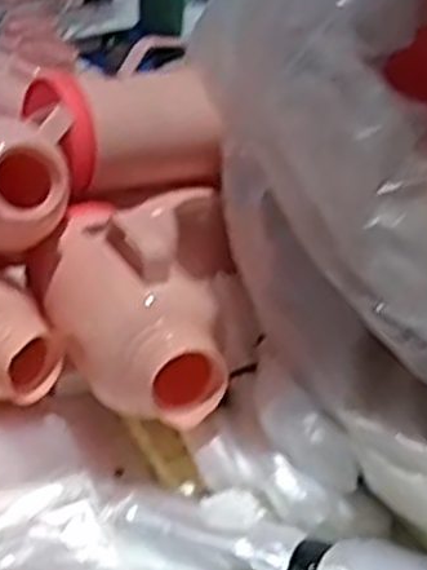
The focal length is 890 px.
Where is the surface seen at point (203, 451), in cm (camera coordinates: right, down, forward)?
(-0.9, 13.8, 75.1)

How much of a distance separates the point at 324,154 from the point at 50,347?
0.344 m

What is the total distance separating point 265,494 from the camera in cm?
72.4

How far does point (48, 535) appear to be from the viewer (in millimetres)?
684

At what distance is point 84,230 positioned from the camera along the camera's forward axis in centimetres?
84.5

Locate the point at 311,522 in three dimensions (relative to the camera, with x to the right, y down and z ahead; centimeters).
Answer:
(7.5, 18.3, 70.5)

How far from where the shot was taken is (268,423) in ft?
2.407

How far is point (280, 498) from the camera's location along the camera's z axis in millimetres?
713

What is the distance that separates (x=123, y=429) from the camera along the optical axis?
0.844 m

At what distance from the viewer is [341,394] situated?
700 mm

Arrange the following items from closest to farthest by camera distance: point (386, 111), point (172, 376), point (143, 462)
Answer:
point (386, 111), point (172, 376), point (143, 462)

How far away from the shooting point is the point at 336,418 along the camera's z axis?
700 mm

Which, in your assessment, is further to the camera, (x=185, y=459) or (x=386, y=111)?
(x=185, y=459)

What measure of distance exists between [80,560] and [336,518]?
0.204 m

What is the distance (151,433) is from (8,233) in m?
0.222

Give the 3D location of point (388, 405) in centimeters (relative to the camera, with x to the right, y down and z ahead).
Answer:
(14.0, 9.6, 73.4)

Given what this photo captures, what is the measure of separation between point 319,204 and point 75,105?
0.372 m

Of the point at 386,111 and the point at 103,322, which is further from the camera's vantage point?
the point at 103,322

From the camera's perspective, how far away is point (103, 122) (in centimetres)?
134.9

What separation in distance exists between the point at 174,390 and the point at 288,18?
11.77 inches

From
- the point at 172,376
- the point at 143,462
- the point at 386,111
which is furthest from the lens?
the point at 143,462

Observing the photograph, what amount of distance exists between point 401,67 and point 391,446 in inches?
15.16
